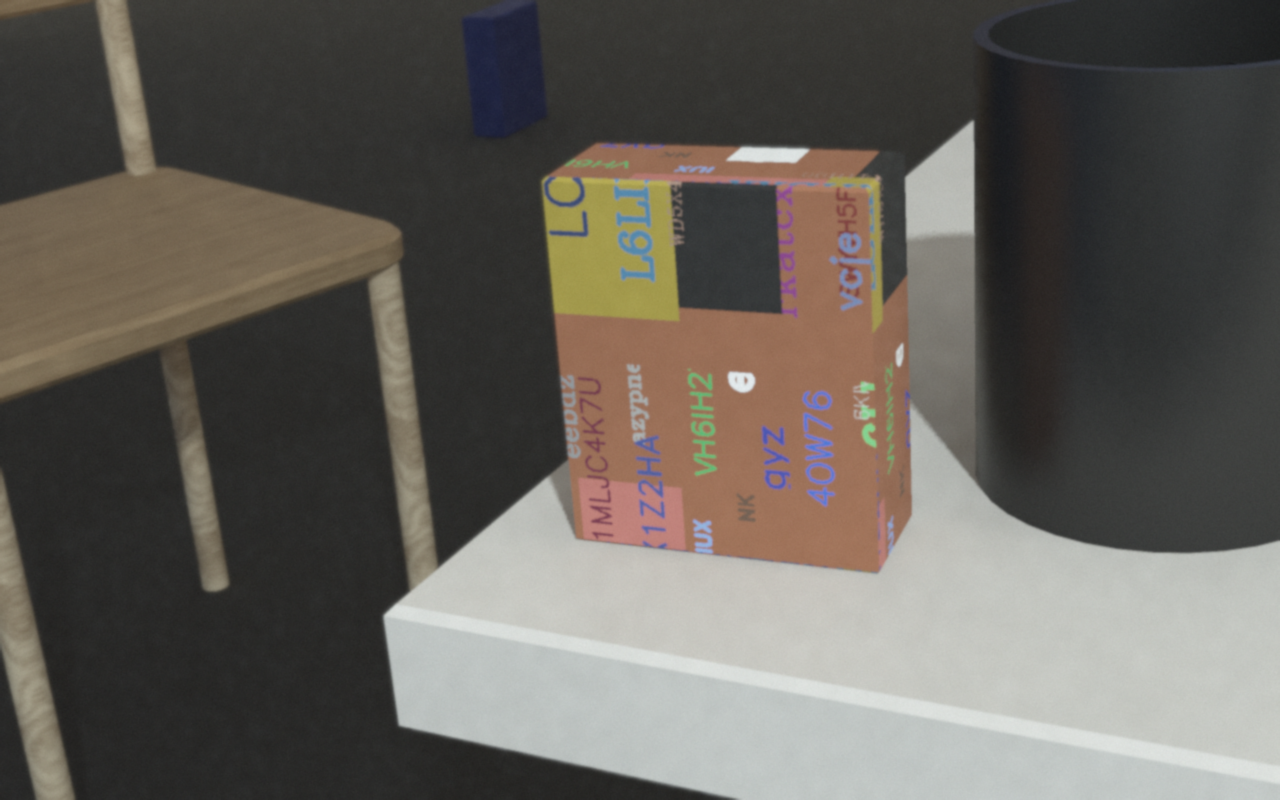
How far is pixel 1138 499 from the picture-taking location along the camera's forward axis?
0.371 m

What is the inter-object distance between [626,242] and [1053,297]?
0.279ft

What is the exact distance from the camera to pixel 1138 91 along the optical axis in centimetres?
34.0

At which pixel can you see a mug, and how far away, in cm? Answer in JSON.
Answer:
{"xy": [1130, 271], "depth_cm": 35.4}

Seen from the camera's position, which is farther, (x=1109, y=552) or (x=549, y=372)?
(x=549, y=372)

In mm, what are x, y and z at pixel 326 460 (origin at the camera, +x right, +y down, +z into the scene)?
(-388, 75, 2291)

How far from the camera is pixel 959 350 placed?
0.485 meters

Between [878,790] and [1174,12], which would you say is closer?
[878,790]

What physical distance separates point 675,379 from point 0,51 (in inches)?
201.29

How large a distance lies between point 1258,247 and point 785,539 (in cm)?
10.8

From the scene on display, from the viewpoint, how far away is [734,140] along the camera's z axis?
3597 millimetres

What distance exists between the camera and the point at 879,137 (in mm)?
3537

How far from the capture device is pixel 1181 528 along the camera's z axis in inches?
14.60

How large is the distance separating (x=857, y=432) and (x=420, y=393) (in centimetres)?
214.1

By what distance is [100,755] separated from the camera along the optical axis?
1697 mm

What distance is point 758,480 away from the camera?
14.78 inches

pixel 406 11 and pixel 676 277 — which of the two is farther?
pixel 406 11

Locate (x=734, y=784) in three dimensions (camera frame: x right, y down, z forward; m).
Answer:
(0.018, 0.073, 0.353)
